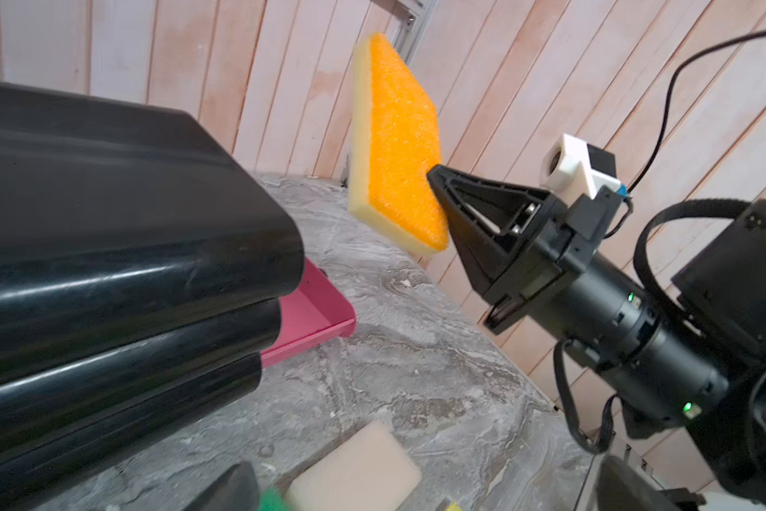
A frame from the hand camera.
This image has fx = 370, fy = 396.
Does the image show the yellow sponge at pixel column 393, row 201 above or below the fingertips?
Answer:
In the image, the yellow sponge at pixel column 393, row 201 is above the fingertips.
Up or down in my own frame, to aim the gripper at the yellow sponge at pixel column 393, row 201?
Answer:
The gripper should go up.
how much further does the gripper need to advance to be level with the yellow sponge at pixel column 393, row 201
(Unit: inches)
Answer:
4.8 in more.
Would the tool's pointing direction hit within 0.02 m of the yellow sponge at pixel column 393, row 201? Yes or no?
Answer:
no
